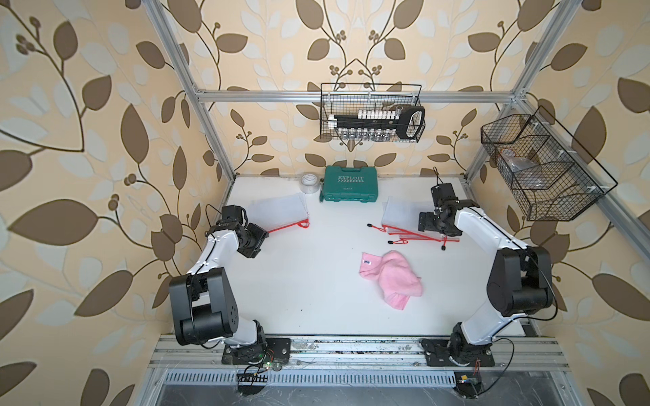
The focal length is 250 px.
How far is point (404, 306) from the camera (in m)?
0.841
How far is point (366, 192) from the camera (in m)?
1.095
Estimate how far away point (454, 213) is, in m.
0.653
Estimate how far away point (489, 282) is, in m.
0.516
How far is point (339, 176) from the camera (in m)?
1.161
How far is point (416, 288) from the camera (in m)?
0.842
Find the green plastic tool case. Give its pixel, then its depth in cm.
(359, 184), 114.9 cm
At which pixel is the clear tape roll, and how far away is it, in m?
(309, 183), 1.192 m
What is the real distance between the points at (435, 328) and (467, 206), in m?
0.437
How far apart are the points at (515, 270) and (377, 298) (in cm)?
48.0
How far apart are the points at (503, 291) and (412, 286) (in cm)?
39.2
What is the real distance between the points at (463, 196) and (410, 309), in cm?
60.2
